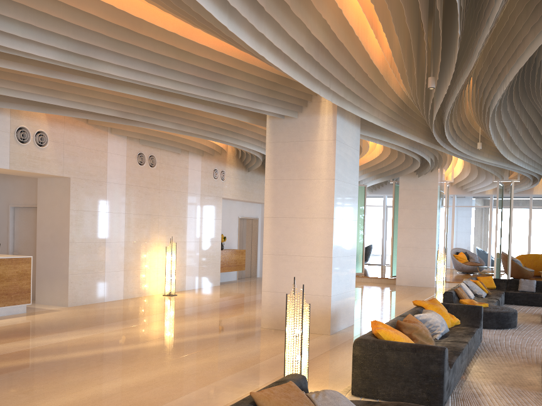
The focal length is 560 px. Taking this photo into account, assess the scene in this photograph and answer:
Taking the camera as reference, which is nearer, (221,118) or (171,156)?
(221,118)

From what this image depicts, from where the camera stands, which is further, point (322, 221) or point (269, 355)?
point (322, 221)

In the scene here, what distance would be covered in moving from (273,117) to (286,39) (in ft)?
10.5

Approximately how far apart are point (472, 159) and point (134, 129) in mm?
7900

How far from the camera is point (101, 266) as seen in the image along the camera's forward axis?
39.8ft

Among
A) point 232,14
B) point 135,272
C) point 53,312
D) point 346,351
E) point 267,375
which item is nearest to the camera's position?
point 232,14

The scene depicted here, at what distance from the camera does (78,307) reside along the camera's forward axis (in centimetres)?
1122

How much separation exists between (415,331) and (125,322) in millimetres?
5454

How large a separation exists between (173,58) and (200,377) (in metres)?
3.88

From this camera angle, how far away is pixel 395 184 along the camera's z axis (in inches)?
728

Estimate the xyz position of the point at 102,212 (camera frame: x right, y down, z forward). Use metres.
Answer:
(-3.61, 0.21, 12.17)

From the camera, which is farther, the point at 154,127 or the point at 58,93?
the point at 154,127

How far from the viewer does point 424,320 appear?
7071mm

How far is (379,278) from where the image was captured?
60.5ft

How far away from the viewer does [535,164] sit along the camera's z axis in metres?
14.8

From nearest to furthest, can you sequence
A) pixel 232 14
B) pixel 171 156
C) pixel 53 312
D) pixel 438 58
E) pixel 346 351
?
pixel 232 14, pixel 438 58, pixel 346 351, pixel 53 312, pixel 171 156

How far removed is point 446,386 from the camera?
5.05 metres

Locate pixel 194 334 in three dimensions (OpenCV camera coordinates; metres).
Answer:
(-1.19, 2.05, 8.59)

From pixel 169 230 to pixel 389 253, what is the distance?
46.5ft

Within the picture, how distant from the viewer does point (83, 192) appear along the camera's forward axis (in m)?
11.7

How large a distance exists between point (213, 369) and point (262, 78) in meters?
4.24

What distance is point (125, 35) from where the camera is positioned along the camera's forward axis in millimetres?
6606

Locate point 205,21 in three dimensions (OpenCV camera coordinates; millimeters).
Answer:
(-648, -1797, 5716)
